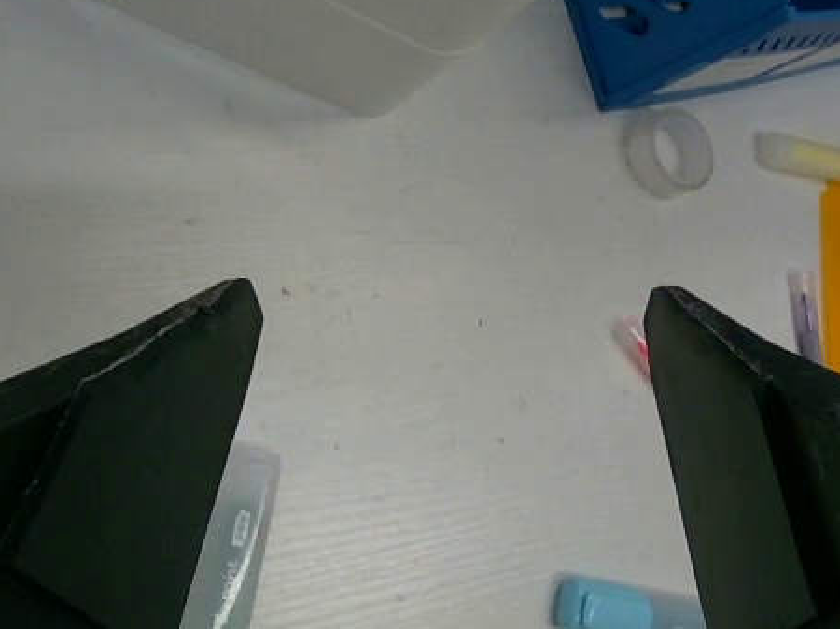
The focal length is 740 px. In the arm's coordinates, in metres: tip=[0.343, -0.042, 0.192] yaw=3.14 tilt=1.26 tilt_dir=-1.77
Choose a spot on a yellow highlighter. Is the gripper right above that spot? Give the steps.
Yellow highlighter: at (781, 153)
Going straight down, the gripper lands at: (239, 375)
Offset right in the image ≈ 0.329 m
Offset up in the image ≈ 0.160 m
Image right, in the arm's axes = (cos(yaw), sin(yaw)) = (cos(3.14), sin(3.14)) = (-1.000, 0.002)
Image up, in the arm's axes = (-sin(yaw), cos(yaw)) = (-0.002, -1.000)
Move = offset right * image right + offset up * image up = 0.329 * (-1.000, 0.002) + 0.160 * (-0.002, -1.000) = (-0.329, -0.159) m
Goal = tip + move = (0.343, -0.042) + (-0.329, -0.159) = (0.014, -0.201) m
Length of the move = sqrt((-0.329)^2 + (-0.159)^2) = 0.365 m
Lined up (within 0.02 m)? 0.365 >= 0.02, so no
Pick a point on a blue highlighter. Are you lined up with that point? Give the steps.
Blue highlighter: at (594, 607)
Going straight down, the gripper lands at: (239, 375)
Offset right in the image ≈ 0.166 m
Offset up in the image ≈ -0.096 m
Image right, in the arm's axes = (cos(yaw), sin(yaw)) = (cos(3.14), sin(3.14)) = (-1.000, 0.002)
Image up, in the arm's axes = (-sin(yaw), cos(yaw)) = (-0.002, -1.000)
Move = offset right * image right + offset up * image up = 0.166 * (-1.000, 0.002) + (-0.096) * (-0.002, -1.000) = (-0.166, 0.096) m
Goal = tip + move = (0.343, -0.042) + (-0.166, 0.096) = (0.177, 0.054) m
Length of the move = sqrt((-0.166)^2 + 0.096^2) = 0.192 m
Lined up (within 0.02 m)? 0.192 >= 0.02, so no
